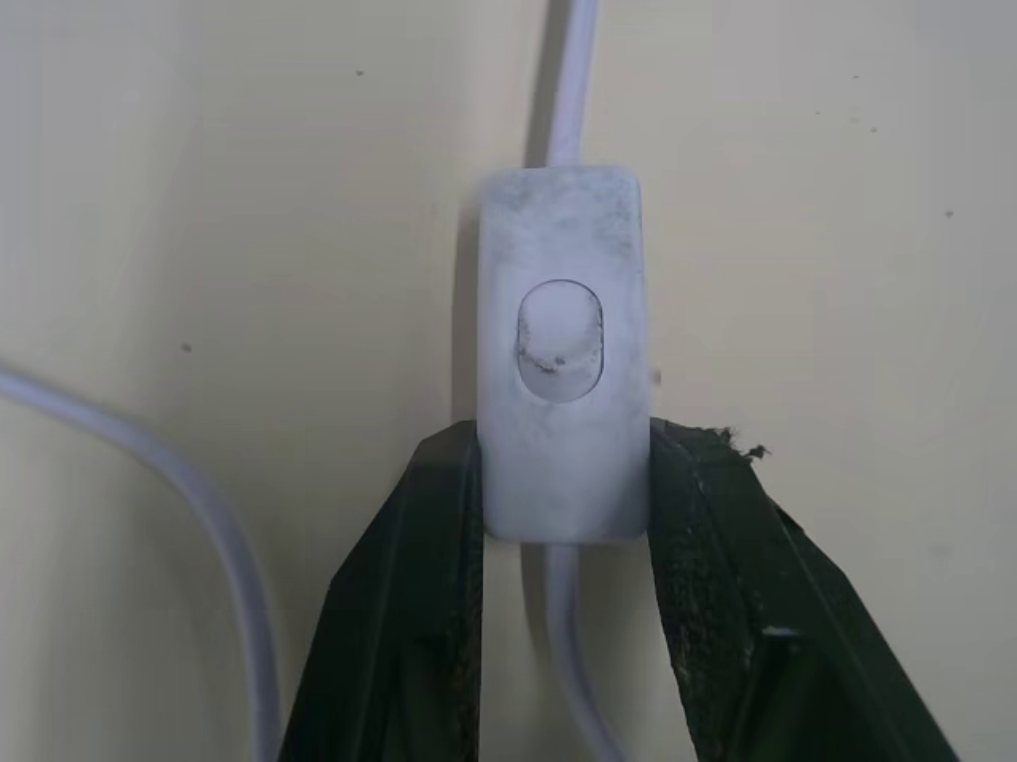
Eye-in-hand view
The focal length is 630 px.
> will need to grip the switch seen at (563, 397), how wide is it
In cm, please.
Something like 1.2 cm.
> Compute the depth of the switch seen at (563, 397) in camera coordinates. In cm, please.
Maybe 8.6 cm.
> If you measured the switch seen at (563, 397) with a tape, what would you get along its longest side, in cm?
around 1.7 cm
